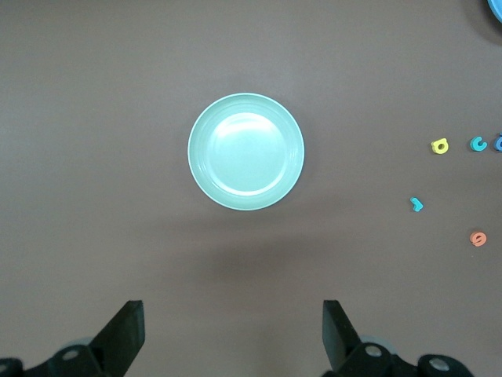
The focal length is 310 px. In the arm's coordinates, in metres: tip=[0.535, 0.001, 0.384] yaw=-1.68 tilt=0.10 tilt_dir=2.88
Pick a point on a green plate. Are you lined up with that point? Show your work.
Green plate: at (245, 151)
Going straight down, the gripper lands at: (250, 187)
Gap right in the picture ≈ -0.007 m
Gap up in the picture ≈ 0.063 m
Picture right, in the arm's axes = (cos(yaw), sin(yaw)) = (cos(-1.68), sin(-1.68)) = (-0.109, -0.994)
Picture up, in the arm's axes = (-sin(yaw), cos(yaw)) = (0.994, -0.109)
Move = gap right · picture right + gap up · picture up = -0.007 · (-0.109, -0.994) + 0.063 · (0.994, -0.109) = (0.063, 0.000) m
Goal = tip + move = (0.535, 0.001) + (0.063, 0.000) = (0.598, 0.001) m
Length of the move = √(0.063² + 0.000²) = 0.063 m
Lined up (within 0.02 m)? 0.063 ≥ 0.02, so no
